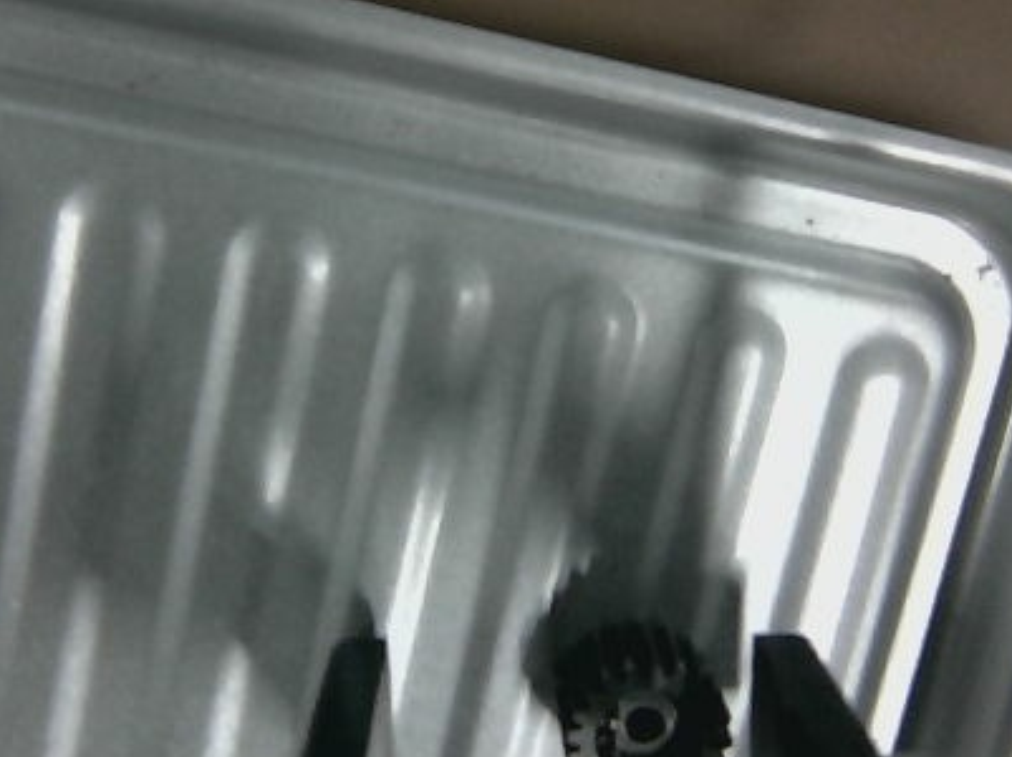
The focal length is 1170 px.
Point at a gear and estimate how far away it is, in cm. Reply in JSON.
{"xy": [642, 715], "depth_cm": 15.3}
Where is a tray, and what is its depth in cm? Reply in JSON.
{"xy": [155, 316], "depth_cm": 14.6}
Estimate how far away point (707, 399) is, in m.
0.16
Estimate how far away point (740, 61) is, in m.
0.15
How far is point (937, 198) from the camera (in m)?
0.15
